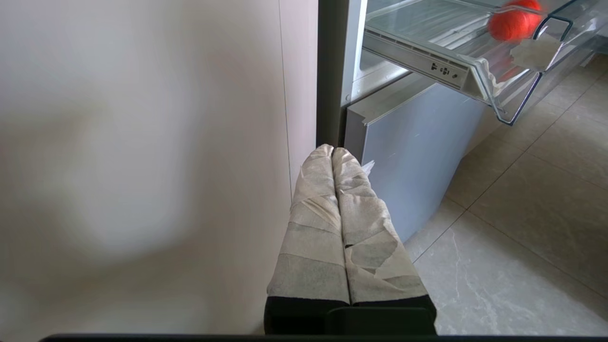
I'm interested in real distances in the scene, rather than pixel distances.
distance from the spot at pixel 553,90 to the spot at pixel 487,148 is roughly 849 mm
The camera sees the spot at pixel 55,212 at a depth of 337 mm.
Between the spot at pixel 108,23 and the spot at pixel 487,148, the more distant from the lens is the spot at pixel 487,148.
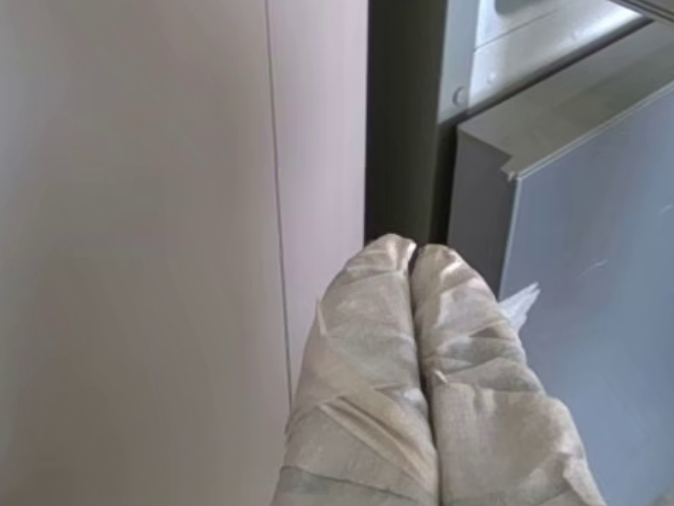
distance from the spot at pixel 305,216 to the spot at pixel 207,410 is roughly 143 mm
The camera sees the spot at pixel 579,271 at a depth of 654 mm.
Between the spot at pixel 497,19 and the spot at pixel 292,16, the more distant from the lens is the spot at pixel 497,19.
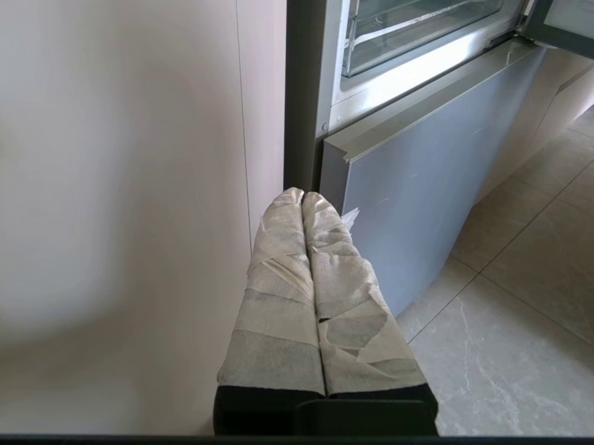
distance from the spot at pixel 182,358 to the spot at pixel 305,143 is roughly 413 mm
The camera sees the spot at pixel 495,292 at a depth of 1412 mm.
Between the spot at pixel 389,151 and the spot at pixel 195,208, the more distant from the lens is the spot at pixel 389,151.
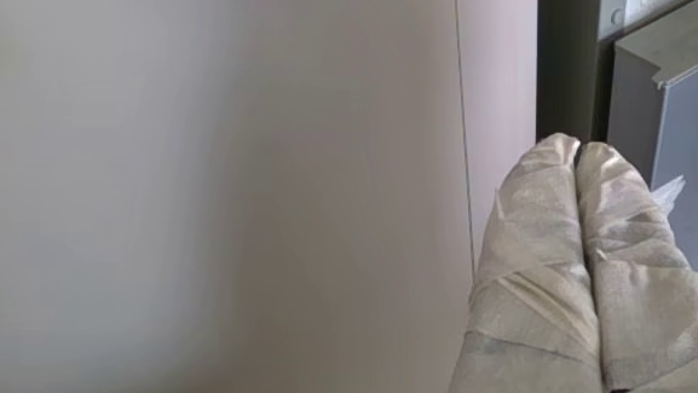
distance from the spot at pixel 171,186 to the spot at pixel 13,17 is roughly 117 mm
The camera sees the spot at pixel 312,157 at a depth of 475 mm.
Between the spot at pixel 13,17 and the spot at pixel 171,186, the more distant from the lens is the spot at pixel 171,186.
